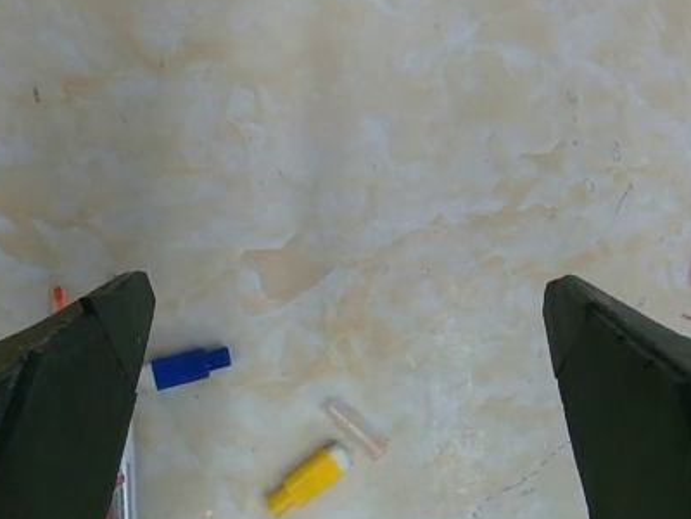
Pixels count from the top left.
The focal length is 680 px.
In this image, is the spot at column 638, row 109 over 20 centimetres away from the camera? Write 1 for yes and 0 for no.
1
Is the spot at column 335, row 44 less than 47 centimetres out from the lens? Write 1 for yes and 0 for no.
1
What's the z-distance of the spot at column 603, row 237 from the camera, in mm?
355 millimetres
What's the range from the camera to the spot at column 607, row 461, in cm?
11.7 centimetres
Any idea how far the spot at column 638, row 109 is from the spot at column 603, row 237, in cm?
7.4 centimetres
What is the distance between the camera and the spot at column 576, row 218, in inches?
13.8 inches
